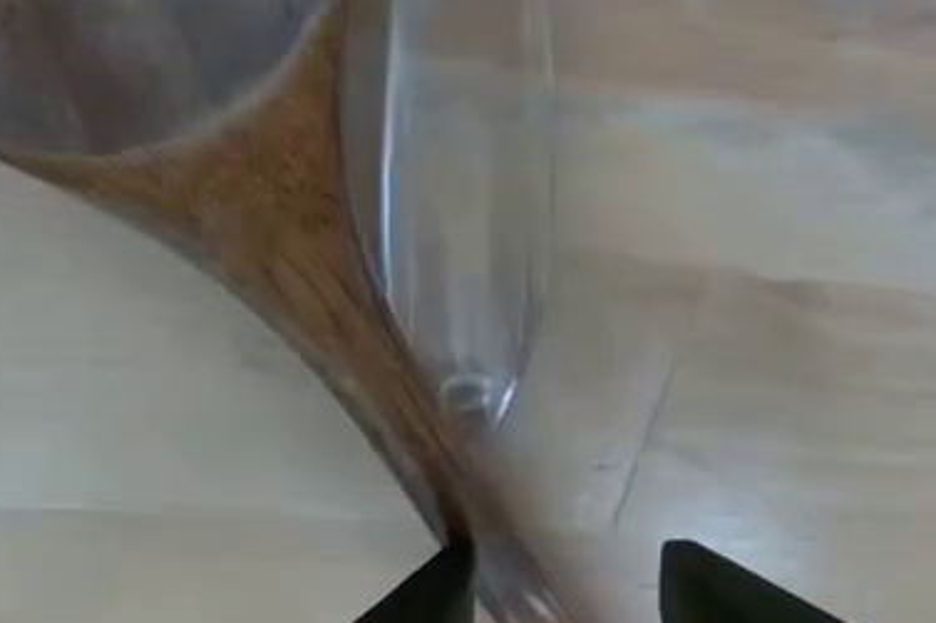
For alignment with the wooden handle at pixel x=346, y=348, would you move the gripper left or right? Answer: left
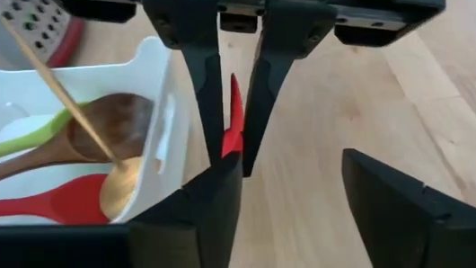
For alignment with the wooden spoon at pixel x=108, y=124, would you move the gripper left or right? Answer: left
